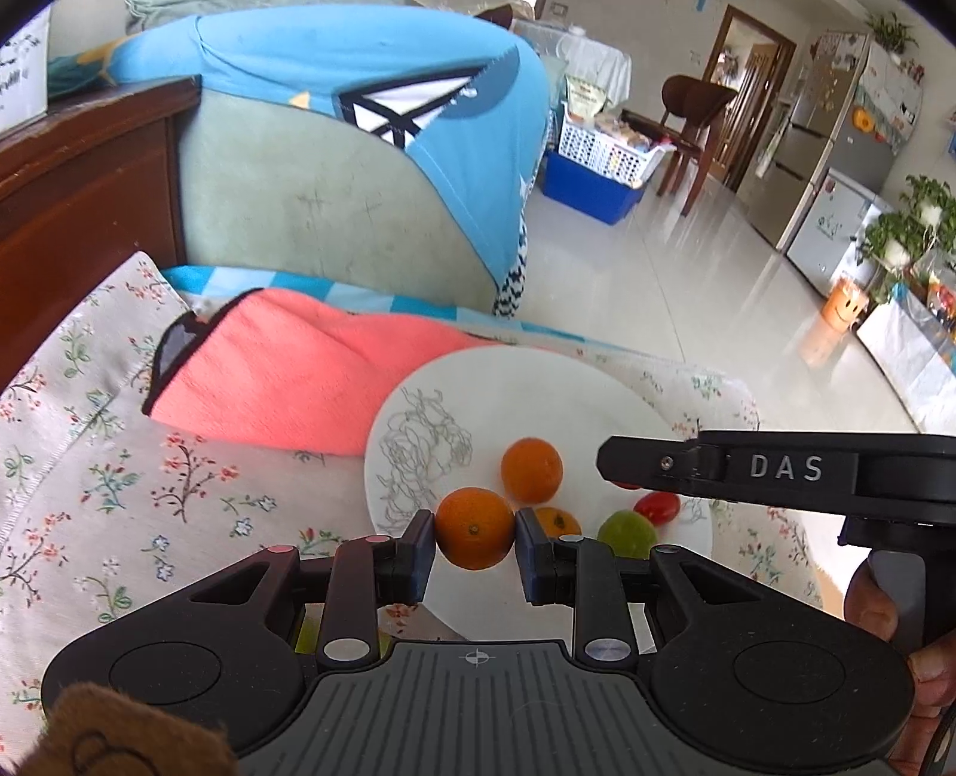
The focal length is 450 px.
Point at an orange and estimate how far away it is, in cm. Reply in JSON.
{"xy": [472, 518], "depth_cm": 14.2}
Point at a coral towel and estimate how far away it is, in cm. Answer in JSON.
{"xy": [287, 370], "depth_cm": 24.1}
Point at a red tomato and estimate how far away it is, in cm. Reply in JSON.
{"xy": [658, 507], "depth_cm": 23.5}
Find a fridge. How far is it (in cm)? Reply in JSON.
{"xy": [811, 157], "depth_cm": 190.8}
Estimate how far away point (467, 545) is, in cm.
14.0
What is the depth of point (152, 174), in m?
0.259
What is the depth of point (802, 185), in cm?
203.4
